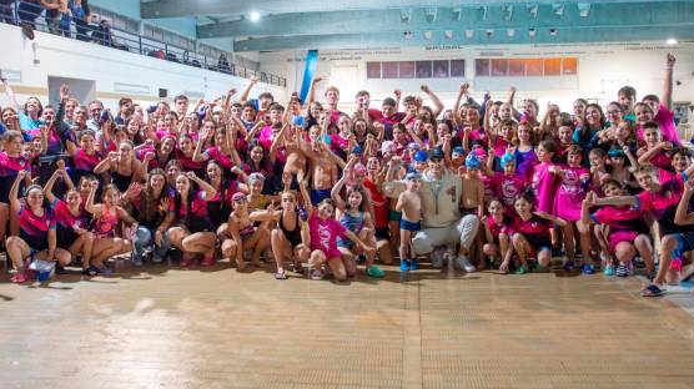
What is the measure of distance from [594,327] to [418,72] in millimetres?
29797

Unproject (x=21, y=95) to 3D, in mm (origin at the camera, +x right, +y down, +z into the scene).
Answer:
(-6734, -2054, 13059)

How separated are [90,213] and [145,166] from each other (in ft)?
2.71

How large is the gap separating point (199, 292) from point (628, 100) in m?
5.30

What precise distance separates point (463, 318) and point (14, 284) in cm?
436

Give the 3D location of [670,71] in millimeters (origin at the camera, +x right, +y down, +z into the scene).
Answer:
(3851, -1458, 7862)

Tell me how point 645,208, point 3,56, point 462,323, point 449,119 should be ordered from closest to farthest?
point 462,323 < point 645,208 < point 449,119 < point 3,56

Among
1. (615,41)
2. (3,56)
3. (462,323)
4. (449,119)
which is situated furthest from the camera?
(615,41)

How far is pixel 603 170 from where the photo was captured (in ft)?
22.6

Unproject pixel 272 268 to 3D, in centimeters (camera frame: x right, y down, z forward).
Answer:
(-82, 82, 698)

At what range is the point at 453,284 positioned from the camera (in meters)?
6.26

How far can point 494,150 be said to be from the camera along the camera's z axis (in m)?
7.60

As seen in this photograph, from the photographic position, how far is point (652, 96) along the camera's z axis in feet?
24.0

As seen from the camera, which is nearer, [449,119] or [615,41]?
[449,119]

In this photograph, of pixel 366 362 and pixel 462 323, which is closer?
pixel 366 362

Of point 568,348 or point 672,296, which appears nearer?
point 568,348

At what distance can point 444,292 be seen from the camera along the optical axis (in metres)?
5.96

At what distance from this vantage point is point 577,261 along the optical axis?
714cm

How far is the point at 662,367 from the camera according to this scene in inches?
157

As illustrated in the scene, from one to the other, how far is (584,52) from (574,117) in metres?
27.0

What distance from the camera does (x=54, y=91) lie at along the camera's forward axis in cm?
1630

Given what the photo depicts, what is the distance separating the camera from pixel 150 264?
7.14 meters

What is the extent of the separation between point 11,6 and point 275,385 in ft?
40.7
